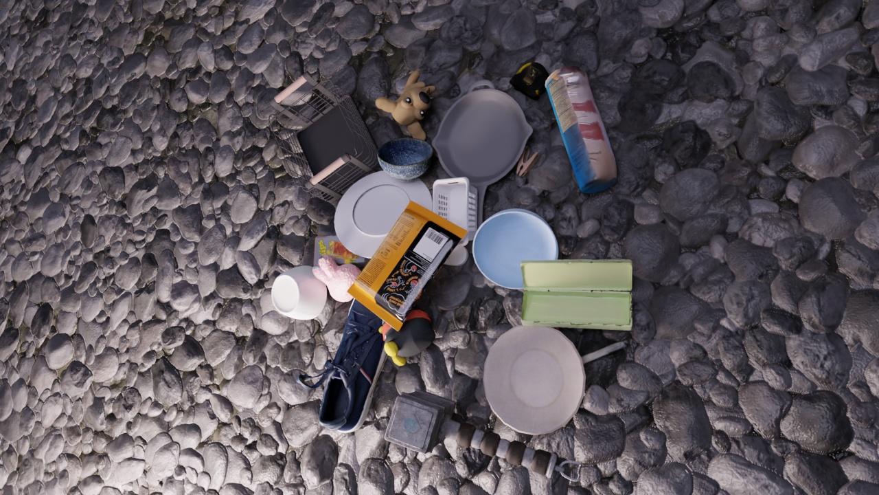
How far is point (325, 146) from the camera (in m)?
1.284
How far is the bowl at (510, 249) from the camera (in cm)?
113.8
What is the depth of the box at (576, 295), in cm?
108.2
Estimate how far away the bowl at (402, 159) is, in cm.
128.5
